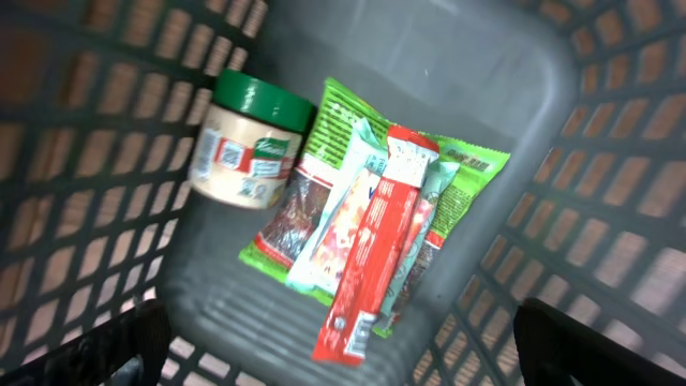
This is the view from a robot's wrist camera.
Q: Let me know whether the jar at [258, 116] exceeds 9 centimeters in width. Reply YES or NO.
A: NO
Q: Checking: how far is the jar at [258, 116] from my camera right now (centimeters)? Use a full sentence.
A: The estimated depth of the jar at [258, 116] from the camera is 21.6 centimeters.
